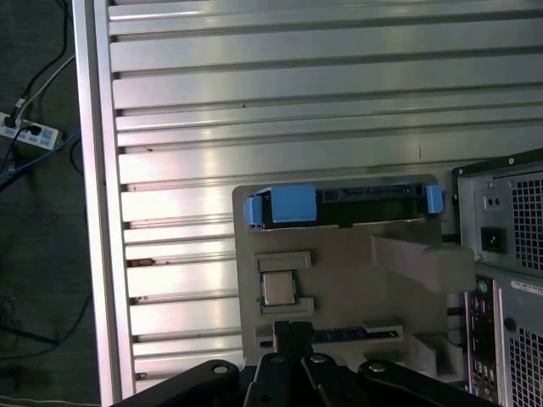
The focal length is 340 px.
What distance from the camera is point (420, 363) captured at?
33.2cm

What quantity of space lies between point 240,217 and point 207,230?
0.039m

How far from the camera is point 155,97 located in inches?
13.99

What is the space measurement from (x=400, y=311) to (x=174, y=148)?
293 mm

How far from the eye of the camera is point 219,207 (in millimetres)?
355

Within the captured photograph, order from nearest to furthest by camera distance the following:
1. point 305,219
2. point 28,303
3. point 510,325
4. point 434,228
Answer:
point 305,219
point 510,325
point 434,228
point 28,303

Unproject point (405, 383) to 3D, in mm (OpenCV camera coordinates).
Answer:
(40, 53, 99)

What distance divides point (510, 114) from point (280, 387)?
1.334ft

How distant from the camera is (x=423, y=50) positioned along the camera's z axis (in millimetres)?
363

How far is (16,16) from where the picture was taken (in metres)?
1.189

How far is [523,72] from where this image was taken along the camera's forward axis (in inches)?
14.42

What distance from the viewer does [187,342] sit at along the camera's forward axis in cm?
35.2

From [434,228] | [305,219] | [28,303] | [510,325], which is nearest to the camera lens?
[305,219]

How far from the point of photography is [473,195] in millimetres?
348

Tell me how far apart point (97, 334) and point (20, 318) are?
109.7 centimetres

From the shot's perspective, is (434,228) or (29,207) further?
(29,207)

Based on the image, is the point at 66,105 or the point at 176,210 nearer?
the point at 176,210

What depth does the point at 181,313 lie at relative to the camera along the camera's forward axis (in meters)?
0.352

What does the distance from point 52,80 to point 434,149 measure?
4.320ft

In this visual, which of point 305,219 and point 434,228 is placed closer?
point 305,219

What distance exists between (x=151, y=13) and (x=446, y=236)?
0.398m

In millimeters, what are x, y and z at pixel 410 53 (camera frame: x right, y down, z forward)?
(153, -167, 364)

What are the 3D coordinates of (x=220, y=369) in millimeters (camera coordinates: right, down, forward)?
(-16, 52, 107)
